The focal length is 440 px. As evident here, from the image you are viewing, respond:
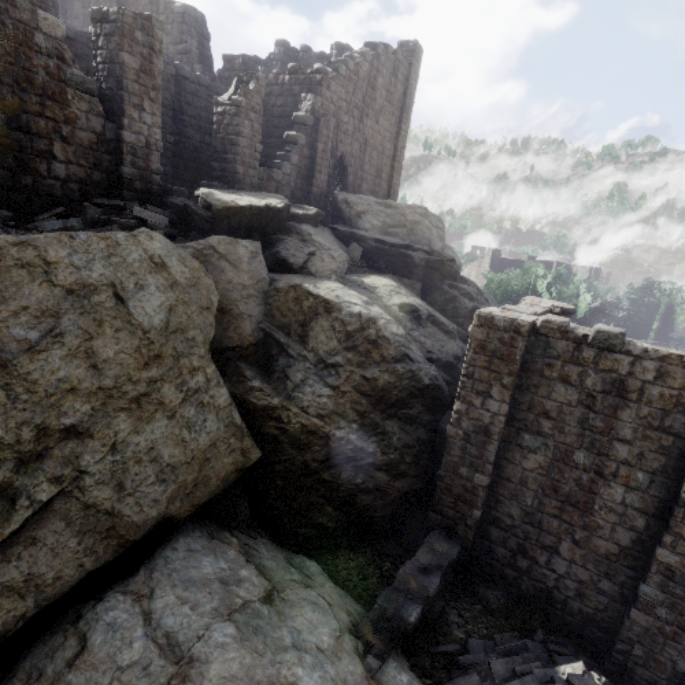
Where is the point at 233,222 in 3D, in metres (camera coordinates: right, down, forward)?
(-3.20, -3.55, 13.66)

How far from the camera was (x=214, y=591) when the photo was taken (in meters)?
7.98

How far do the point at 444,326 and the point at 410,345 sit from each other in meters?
5.24

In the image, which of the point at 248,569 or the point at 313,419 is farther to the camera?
the point at 313,419

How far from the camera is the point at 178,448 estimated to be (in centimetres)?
932

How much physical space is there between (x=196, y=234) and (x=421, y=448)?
8934mm

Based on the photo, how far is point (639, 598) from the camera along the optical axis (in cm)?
884

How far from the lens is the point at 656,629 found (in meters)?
8.69

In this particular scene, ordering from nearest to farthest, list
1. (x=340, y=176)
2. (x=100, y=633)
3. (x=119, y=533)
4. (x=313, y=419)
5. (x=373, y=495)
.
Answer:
(x=100, y=633) → (x=119, y=533) → (x=313, y=419) → (x=373, y=495) → (x=340, y=176)

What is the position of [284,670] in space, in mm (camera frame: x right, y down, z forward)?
(-878, 5039, 6534)

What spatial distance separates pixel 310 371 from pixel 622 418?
24.9 ft

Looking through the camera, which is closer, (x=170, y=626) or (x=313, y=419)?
(x=170, y=626)

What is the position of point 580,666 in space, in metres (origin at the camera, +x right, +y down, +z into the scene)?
(5.02, 6.84, 8.50)

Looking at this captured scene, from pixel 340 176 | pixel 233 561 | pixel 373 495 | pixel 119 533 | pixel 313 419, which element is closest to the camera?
pixel 119 533

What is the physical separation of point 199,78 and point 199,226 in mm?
12340

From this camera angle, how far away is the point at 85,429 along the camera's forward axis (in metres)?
8.38

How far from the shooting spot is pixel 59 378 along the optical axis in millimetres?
8237

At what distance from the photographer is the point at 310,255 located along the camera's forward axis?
50.3 feet

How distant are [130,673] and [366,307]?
30.3 ft

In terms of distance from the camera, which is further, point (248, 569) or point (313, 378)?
point (313, 378)

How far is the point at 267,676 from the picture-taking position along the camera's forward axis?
20.8 feet

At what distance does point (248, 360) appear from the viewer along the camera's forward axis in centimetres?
1200

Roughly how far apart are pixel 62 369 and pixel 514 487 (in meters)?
10.1
